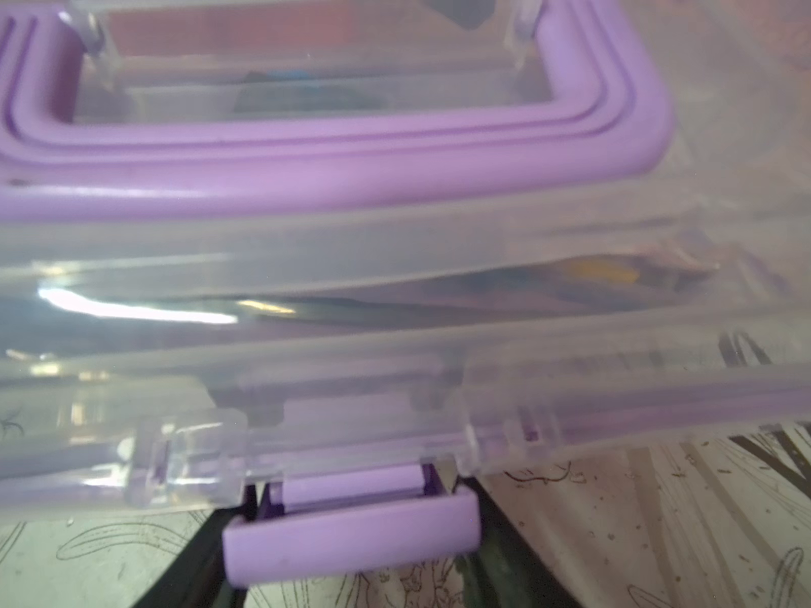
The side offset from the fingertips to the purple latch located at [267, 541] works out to 17 mm to the left.
